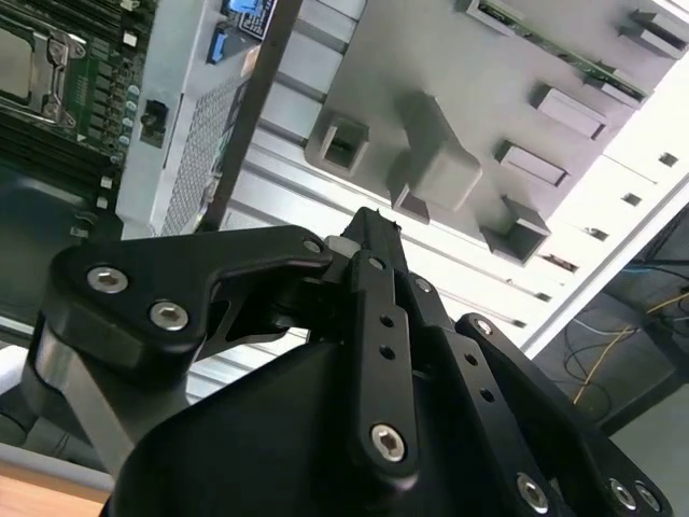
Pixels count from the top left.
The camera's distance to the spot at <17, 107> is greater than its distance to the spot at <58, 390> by 9.6 inches.
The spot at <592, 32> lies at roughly 11.6 inches from the camera.
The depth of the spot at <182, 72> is 6.6 inches.
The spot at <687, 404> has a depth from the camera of 58.2 inches.
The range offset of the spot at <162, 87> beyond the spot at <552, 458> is 3.1 inches.
